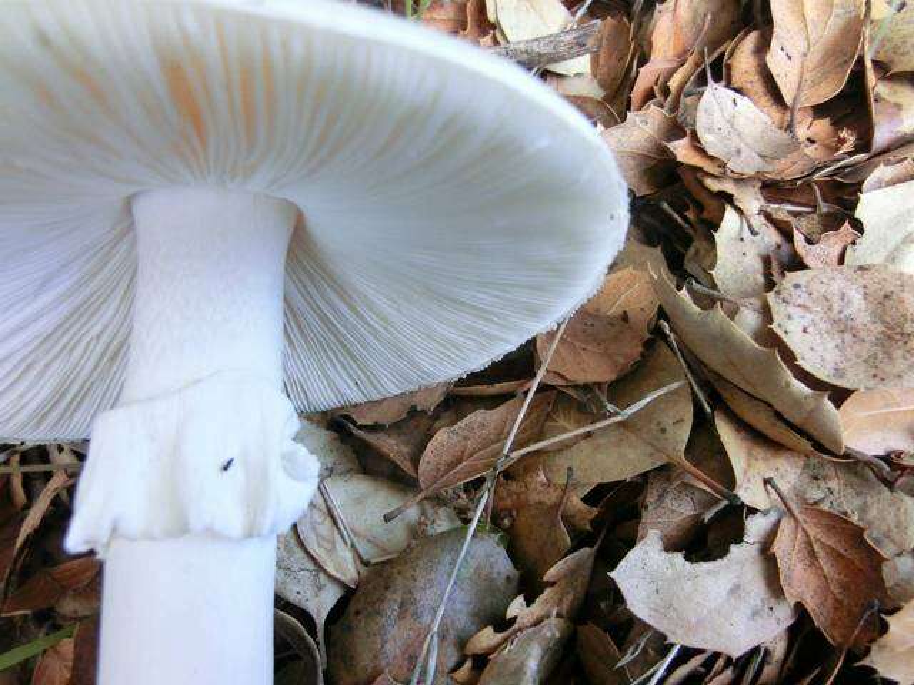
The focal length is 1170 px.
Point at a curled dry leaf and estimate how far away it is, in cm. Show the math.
Location: (749, 364)
Edge pixels: (654, 287), (843, 444)
Span in the image = sqrt((843 - 654)**2 + (444 - 287)**2) = 246 px
Real span ~ 5.0 cm
Distance = focal length * real span / span in the image = 1170 * 5.0 / 246 = 23.8 cm
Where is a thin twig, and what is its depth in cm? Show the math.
Location: (597, 423)
Edge pixels: (506, 464), (684, 384)
Span in the image = sqrt((684 - 506)**2 + (464 - 384)**2) = 195 px
Real span ~ 4.1 cm
Distance = focal length * real span / span in the image = 1170 * 4.1 / 195 = 24.6 cm
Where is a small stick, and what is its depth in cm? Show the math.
Location: (553, 46)
Edge pixels: (490, 52), (599, 34)
Span in the image = sqrt((599 - 490)**2 + (52 - 34)**2) = 110 px
Real span ~ 2.7 cm
Distance = focal length * real span / span in the image = 1170 * 2.7 / 110 = 28.7 cm
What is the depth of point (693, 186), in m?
0.282
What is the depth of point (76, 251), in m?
0.219
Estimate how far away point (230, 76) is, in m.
0.154
